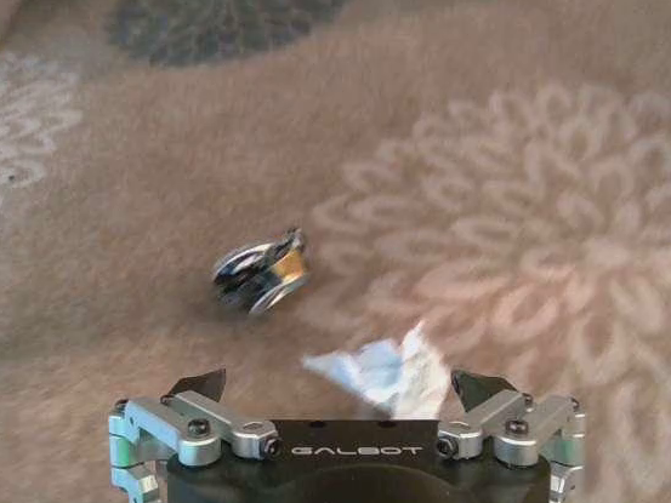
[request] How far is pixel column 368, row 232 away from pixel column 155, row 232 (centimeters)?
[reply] 18.9 cm
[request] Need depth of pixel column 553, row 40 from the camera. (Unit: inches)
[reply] 21.6 in
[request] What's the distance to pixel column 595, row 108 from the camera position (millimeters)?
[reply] 467 mm
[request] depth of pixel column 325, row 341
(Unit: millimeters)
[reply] 335 mm
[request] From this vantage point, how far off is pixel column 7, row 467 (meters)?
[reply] 0.295 m
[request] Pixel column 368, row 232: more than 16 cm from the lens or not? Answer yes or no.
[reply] yes
